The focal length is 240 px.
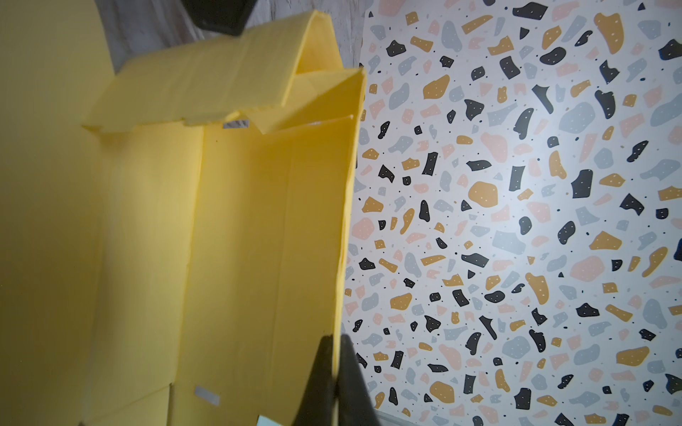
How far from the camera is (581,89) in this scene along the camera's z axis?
0.486m

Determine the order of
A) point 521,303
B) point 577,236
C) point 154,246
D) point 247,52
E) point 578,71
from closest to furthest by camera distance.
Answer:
point 247,52
point 154,246
point 578,71
point 577,236
point 521,303

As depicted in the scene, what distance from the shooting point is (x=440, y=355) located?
633 mm

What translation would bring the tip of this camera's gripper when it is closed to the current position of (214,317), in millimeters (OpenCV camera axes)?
(-69, 8, 44)

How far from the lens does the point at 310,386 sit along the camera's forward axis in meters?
0.068

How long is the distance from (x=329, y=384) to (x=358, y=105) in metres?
0.088

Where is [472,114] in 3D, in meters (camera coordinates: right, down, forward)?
(0.309, -0.202, 0.537)

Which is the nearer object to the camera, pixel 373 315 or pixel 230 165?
pixel 230 165

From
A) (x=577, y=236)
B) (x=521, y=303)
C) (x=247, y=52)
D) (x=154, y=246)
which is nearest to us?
(x=247, y=52)

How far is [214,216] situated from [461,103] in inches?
22.89

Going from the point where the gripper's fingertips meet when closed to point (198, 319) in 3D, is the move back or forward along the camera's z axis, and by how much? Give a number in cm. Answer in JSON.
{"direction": "forward", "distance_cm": 4.8}

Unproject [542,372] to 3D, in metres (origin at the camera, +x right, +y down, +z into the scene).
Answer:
(0.508, 0.373, 0.586)

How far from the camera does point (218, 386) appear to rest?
0.444ft

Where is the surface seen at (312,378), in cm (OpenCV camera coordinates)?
(-0.7, 4.6, 7.1)

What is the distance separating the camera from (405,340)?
648 millimetres

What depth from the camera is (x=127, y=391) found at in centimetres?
12.3

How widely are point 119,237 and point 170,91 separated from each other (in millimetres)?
70

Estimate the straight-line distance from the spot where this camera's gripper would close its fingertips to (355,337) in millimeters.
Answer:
654

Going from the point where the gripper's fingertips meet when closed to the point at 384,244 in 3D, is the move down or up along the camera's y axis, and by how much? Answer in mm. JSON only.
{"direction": "down", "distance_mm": 34}

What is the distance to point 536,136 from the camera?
516 millimetres

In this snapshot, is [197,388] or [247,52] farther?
[197,388]

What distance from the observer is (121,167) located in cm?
10.6

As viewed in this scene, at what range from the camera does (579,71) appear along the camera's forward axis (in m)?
0.481

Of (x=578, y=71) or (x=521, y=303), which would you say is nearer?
(x=578, y=71)

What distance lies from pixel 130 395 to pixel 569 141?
747 mm

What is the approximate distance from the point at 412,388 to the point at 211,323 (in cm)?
71.6

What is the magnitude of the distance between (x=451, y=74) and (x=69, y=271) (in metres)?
0.650
